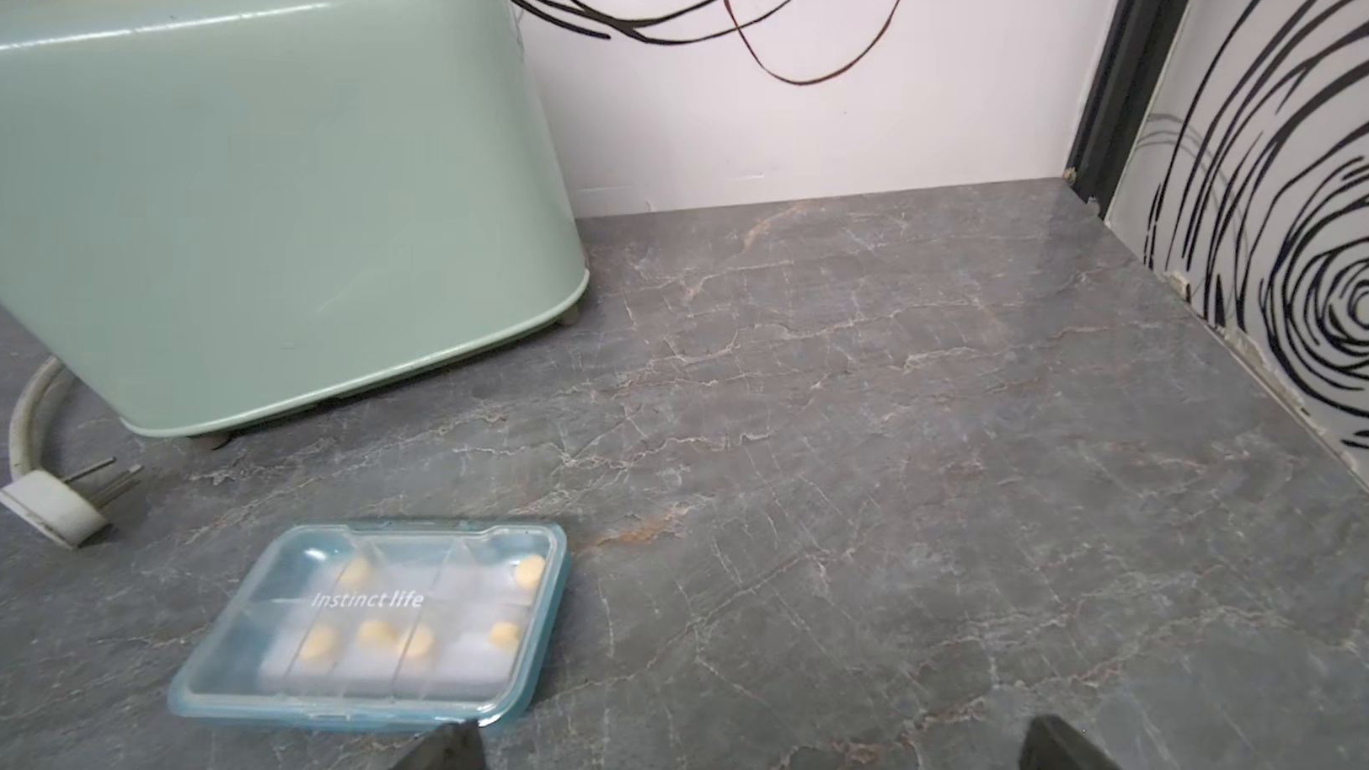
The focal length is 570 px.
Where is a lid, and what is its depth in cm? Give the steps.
Position in the image: (387, 624)
Edge pixels: (217, 623), (550, 627)
Size in the image = √((550 − 217)² + (627 − 623)²) = 333 px
Actual size ≈ 11.5 cm
Distance from the camera = focal length × actual size ÷ size in the image = 570 × 11.5 ÷ 333 = 19.7 cm
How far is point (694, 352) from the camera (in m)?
0.307
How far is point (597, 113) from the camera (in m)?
0.416
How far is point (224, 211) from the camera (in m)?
0.219
